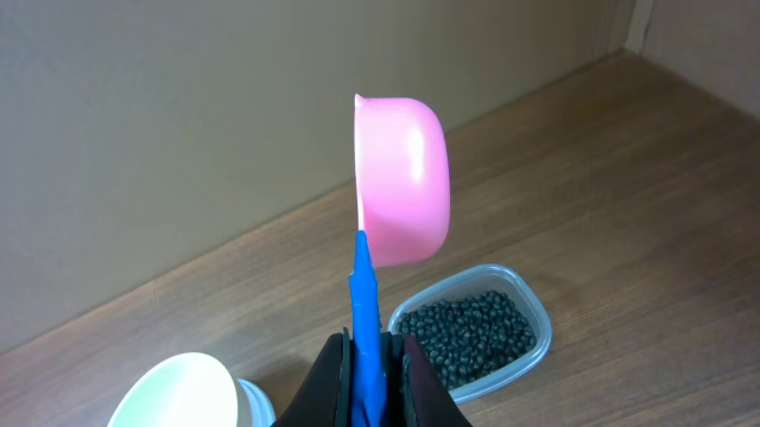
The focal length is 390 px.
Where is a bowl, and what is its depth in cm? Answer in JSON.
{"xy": [487, 278], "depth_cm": 43.3}
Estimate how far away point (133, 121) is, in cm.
49.2
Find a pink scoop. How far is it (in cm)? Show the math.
Pixel: (399, 142)
Edge pixels: (397, 99), (407, 262)
Size in the image = √((407 - 397)² + (262 - 99)²) = 163 px
Physical size ≈ 6.1 cm
Depth = focal length · physical size / size in the image = 390 · 6.1 / 163 = 14.6 cm
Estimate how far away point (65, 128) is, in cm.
47.0
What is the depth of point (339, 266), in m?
0.583
